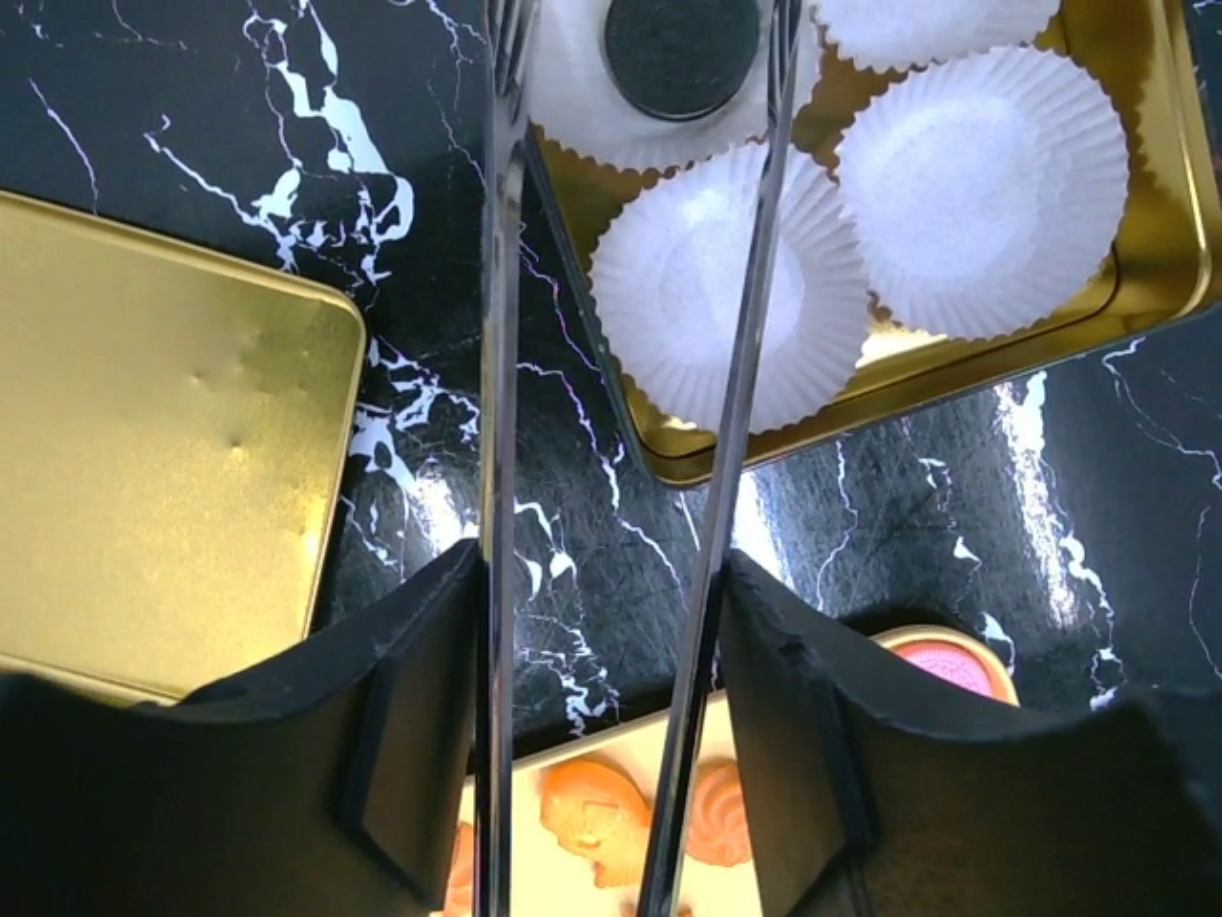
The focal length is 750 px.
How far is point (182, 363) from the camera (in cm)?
25.5
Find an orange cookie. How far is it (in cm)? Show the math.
Pixel: (596, 812)
Edge pixels: (567, 850), (635, 789)
Apparent size = sqrt((635 - 567)^2 + (850 - 789)^2) = 91 px
Actual size ≈ 3.4 cm
Depth = focal length * actual size / apparent size = 750 * 3.4 / 91 = 28.0 cm
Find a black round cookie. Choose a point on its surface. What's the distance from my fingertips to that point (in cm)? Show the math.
Where the fingertips would meet: pixel (604, 562), depth ≈ 14.9 cm
Black round cookie: pixel (680, 56), depth ≈ 22.1 cm
Ahead = object depth - fingertip depth = 22.1 - 14.9 = 7.2 cm
Right of the fingertips ≈ 2.2 cm
Down from the fingertips ≈ -14.1 cm
Total distance = sqrt(ahead^2 + right^2 + down^2) = sqrt(7.2^2 + 2.2^2 + (-14.1)^2) = 16.0 cm
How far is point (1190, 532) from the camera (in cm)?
26.9
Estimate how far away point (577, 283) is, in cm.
22.7
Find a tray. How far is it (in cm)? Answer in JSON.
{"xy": [180, 377], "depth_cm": 25.6}
